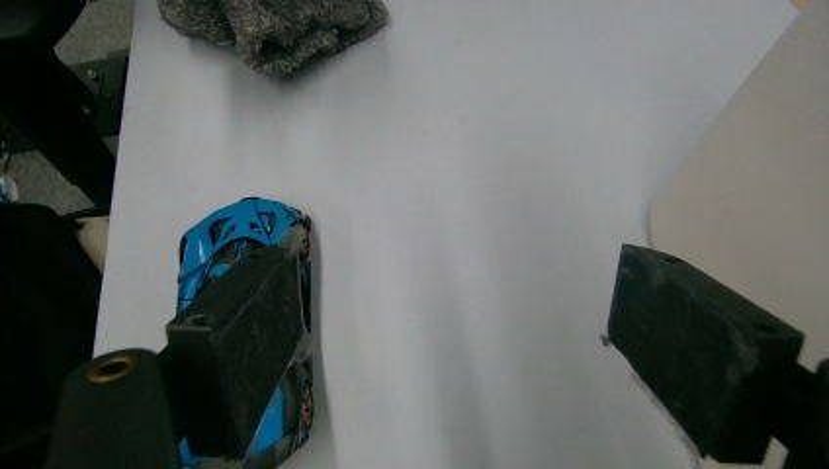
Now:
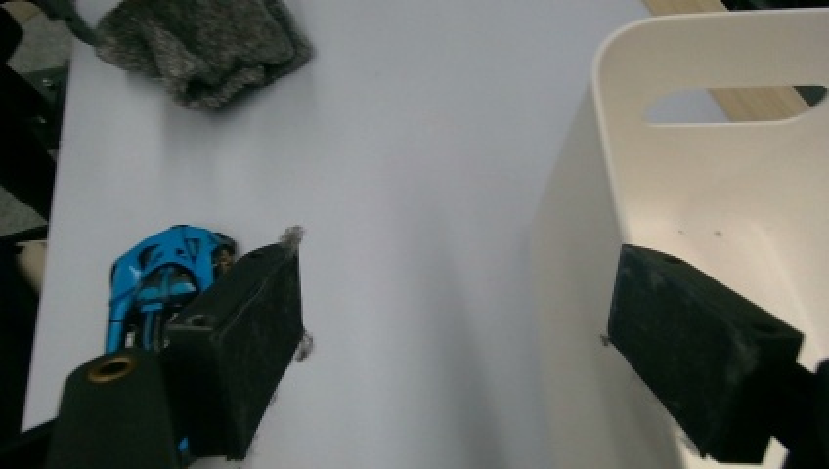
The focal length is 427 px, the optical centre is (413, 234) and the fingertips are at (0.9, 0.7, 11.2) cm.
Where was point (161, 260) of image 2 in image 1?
[233, 235]
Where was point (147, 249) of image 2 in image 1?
[217, 222]
